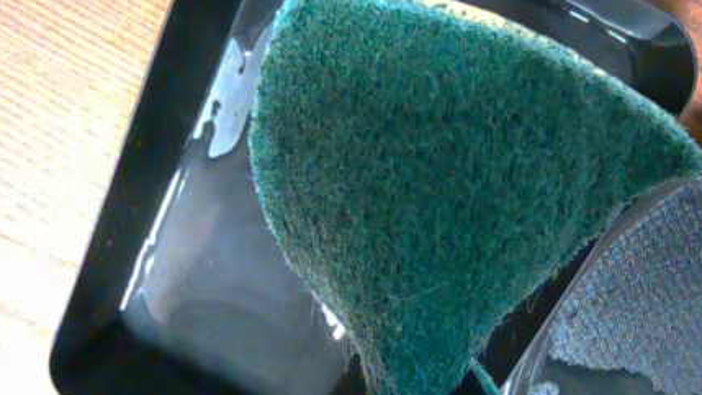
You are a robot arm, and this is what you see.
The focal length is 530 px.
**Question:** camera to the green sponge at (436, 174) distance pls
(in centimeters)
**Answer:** around 7.1 centimeters

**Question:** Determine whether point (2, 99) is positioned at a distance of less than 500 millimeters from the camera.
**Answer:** yes

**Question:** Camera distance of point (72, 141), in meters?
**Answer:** around 0.274 meters

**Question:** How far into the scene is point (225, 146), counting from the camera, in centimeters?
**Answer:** around 25.8 centimeters

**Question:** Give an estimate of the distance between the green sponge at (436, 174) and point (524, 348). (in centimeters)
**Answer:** around 17.6 centimeters

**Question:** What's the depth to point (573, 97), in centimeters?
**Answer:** around 6.9 centimeters

